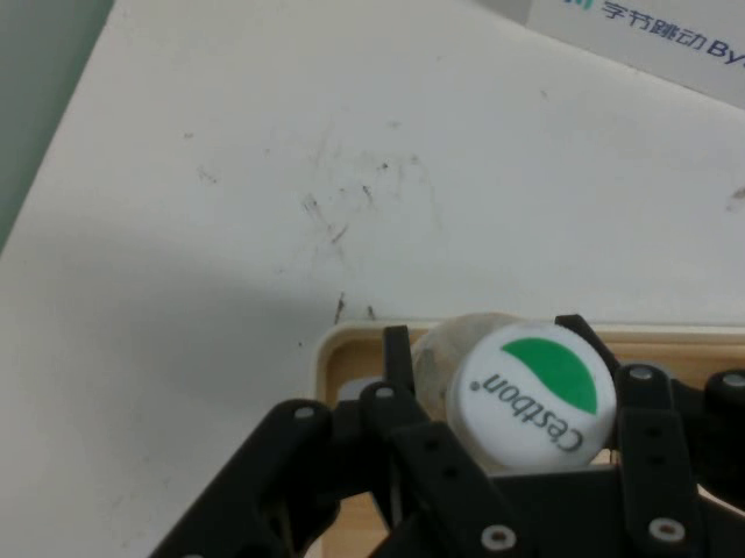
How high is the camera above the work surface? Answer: 0.358 m
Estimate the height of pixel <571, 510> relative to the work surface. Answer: 0.244 m
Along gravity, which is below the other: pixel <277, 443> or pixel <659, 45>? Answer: Pixel <659, 45>
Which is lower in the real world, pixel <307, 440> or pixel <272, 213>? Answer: Pixel <272, 213>
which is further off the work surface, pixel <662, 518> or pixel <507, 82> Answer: Pixel <662, 518>
